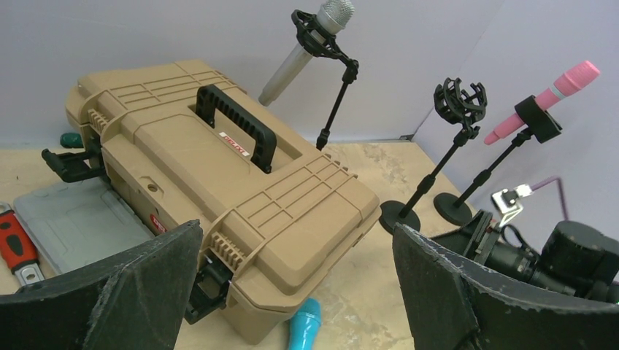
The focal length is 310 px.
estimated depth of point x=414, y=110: 39.2 inches
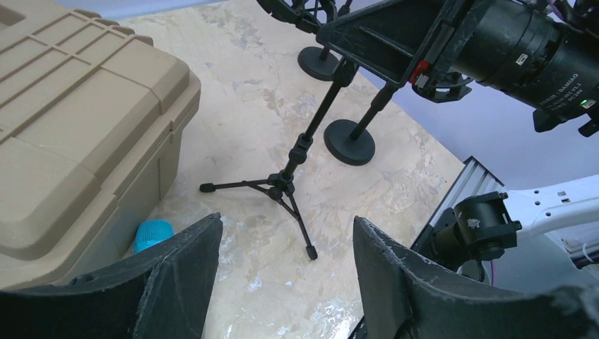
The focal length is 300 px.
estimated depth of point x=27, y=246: 7.0 inches
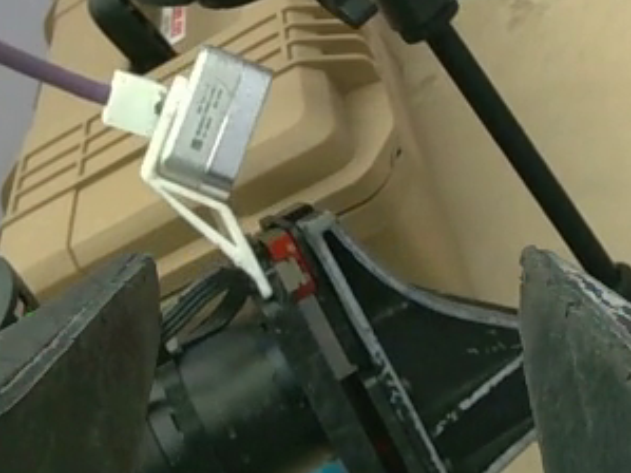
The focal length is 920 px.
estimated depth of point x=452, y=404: 11.6 inches
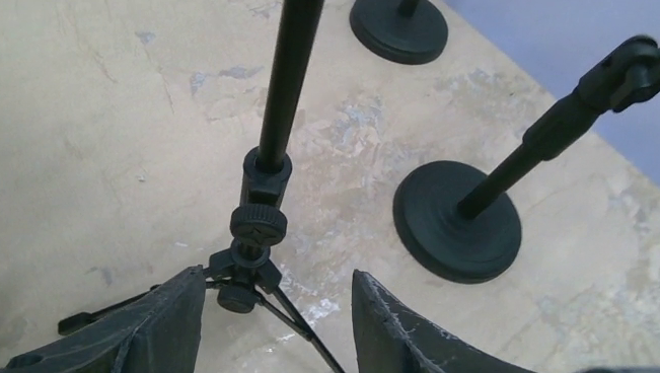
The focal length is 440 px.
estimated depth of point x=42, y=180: 11.9 inches
